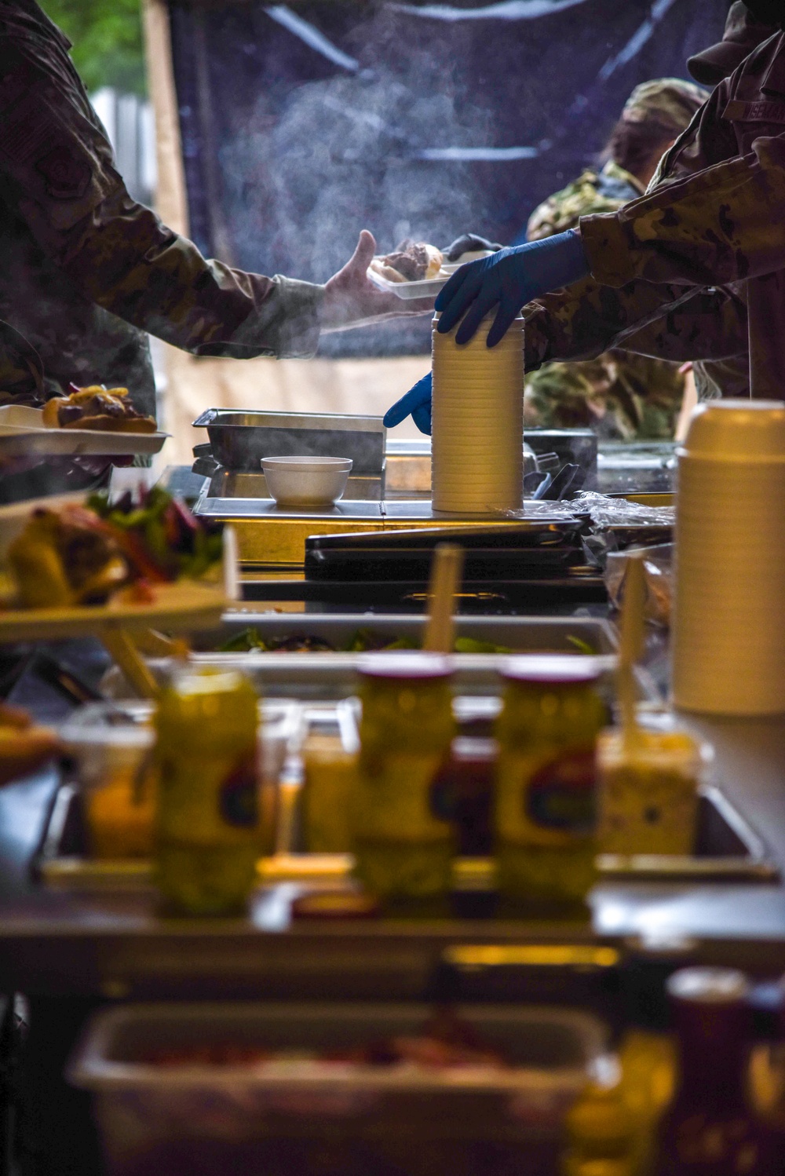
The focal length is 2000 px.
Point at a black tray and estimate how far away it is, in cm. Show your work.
Position in the image: (418, 593)
Edge pixels: (242, 593), (605, 593)
Span in pixels = 605 − 242 = 363 px
Actual span ≈ 40.3 cm
Distance from the camera = focal length × actual span ÷ span in pixels = 2000 × 40.3 ÷ 363 = 222.0 cm
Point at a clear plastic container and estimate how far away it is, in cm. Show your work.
Position in the image: (132, 787)
Edge pixels: (80, 782), (296, 737)
Span in pixels = √((296 − 80)² + (782 − 737)²) = 221 px
Actual span ≈ 16.7 cm
Distance from the camera = focal length × actual span ÷ span in pixels = 2000 × 16.7 ÷ 221 = 151.1 cm
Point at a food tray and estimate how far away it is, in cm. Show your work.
Position in the image: (345, 663)
Edge pixels: (106, 677), (647, 673)
Span in pixels = √((647 − 106)² + (677 − 673)²) = 541 px
Actual span ≈ 50.7 cm
Distance from the camera = focal length × actual span ÷ span in pixels = 2000 × 50.7 ÷ 541 = 187.4 cm
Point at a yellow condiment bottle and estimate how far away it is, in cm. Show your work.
Position in the image: (548, 784)
Edge pixels: (543, 914), (553, 655)
Span in pixels = √((553 − 543)² + (914 − 655)²) = 259 px
Actual span ≈ 18.6 cm
Distance from the camera = focal length × actual span ÷ span in pixels = 2000 × 18.6 ÷ 259 = 143.6 cm
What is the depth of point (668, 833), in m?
1.567
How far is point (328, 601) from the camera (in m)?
2.231
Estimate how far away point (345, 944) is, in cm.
143.6
